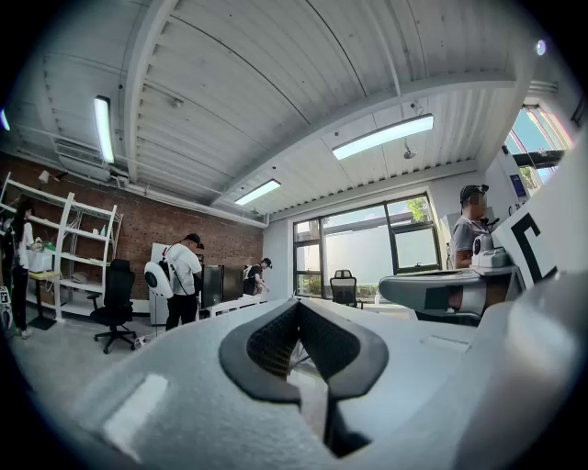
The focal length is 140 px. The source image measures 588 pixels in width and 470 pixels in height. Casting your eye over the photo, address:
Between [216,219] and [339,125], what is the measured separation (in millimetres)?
3301

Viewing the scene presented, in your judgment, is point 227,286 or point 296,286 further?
point 296,286

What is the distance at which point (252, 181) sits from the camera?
8.103ft

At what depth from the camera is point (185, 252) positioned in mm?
1211

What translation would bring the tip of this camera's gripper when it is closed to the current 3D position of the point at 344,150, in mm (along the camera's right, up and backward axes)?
(524, 942, -1240)

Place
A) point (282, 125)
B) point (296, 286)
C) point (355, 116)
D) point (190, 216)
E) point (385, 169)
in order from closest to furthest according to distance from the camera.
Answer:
point (355, 116) < point (282, 125) < point (385, 169) < point (190, 216) < point (296, 286)

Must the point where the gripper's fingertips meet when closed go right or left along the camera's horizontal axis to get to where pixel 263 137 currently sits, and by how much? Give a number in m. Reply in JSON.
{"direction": "left", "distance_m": 0.417}

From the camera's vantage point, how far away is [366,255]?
2.750 m

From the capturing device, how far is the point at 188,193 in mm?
2665

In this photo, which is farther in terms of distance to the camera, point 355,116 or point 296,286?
point 296,286

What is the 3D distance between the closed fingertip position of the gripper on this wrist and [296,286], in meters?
3.803

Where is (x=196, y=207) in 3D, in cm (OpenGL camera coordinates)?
(-215.6, 49.7, -261.1)

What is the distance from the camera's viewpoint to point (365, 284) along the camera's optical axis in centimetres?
264.2

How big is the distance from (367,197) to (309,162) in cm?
146.6

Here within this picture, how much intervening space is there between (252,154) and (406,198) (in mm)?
3005

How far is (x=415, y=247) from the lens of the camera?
2152 mm

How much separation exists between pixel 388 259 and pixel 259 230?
11.658 ft

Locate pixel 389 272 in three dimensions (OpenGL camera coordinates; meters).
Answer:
(1.862, -0.828, -2.392)

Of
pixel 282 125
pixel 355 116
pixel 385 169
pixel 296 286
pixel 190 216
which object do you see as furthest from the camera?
pixel 296 286

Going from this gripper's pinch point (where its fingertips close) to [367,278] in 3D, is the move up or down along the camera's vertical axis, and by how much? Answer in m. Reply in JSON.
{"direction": "down", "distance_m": 0.954}

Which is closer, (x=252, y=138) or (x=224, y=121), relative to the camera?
(x=224, y=121)

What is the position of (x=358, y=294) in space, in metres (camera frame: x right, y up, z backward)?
(1.361, -1.371, -2.678)

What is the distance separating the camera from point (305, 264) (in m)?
3.594

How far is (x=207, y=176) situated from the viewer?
220.7 cm

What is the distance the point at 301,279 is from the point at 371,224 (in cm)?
222.7

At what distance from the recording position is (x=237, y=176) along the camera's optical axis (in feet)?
7.345

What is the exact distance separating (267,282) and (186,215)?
109.22 inches
